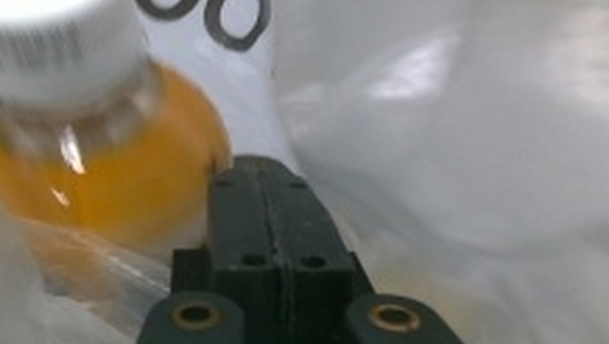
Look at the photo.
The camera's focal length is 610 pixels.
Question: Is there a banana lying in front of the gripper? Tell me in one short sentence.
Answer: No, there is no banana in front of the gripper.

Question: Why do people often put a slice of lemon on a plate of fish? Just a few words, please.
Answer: To squeeze over it for flavour

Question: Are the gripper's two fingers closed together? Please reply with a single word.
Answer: Yes

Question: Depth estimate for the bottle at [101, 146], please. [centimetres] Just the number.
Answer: 10.4

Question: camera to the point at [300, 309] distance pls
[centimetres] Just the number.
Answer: 7.8

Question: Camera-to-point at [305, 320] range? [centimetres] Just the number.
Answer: 7.8

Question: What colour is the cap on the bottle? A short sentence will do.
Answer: The bottle's cap is white.

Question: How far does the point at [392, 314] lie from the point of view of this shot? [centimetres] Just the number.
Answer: 7.2

